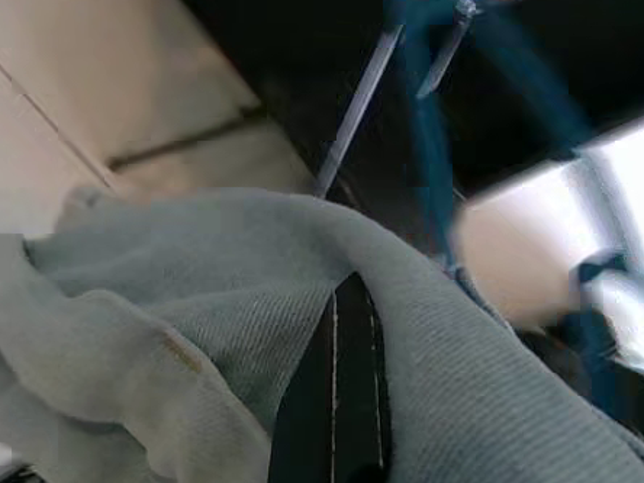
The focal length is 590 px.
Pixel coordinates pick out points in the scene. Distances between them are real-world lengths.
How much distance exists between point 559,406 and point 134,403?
7.8 centimetres

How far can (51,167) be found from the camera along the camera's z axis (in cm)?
89.2

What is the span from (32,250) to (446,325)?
0.133m

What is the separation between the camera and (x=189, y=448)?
0.104m

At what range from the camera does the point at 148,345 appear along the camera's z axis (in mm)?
116

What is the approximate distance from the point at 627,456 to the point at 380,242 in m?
0.057

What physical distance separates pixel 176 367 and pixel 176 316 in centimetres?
1.2

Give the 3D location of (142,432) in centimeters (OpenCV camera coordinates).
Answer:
(-3.4, 3.6, 11.4)

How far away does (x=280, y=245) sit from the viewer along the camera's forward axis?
13.3 cm

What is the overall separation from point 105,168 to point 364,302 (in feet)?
3.059

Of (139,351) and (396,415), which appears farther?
(139,351)

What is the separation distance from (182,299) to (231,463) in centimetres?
4.1

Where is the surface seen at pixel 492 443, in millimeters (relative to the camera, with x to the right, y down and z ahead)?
(20, 24, 71)

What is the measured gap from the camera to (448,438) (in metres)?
0.073

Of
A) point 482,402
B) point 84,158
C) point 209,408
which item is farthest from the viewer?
point 84,158

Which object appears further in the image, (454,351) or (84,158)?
(84,158)

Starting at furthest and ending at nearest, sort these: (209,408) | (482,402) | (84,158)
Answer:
(84,158) → (209,408) → (482,402)

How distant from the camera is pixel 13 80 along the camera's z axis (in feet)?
2.985

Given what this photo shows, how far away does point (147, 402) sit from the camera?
0.114m

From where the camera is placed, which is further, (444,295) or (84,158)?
(84,158)

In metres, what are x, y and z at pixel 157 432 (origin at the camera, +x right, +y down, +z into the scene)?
(-0.030, 0.035, 0.111)

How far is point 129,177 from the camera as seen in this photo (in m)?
0.963

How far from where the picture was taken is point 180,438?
0.105 meters
